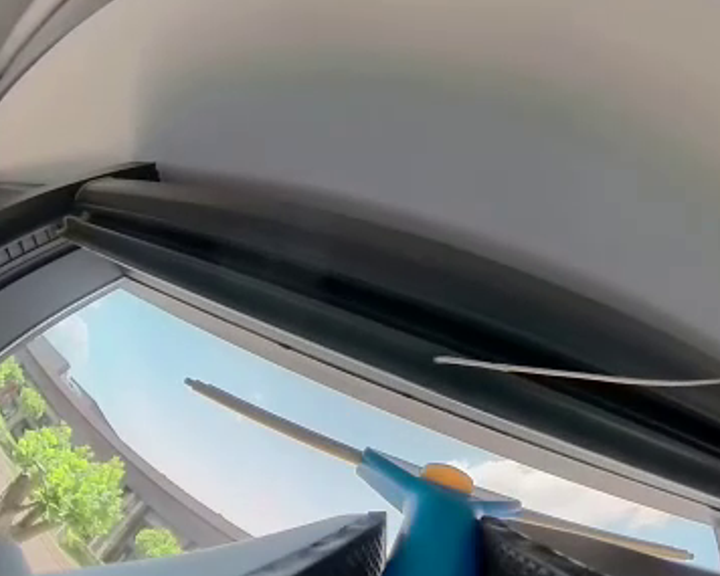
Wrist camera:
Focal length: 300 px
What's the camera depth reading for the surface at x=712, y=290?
about 13.9 cm
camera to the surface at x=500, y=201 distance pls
about 21.4 cm
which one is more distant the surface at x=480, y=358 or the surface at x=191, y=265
the surface at x=191, y=265
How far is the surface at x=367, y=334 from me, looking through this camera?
about 14.3 cm
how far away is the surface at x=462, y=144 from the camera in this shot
about 21.5 cm
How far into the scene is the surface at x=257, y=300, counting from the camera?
about 16.7 cm
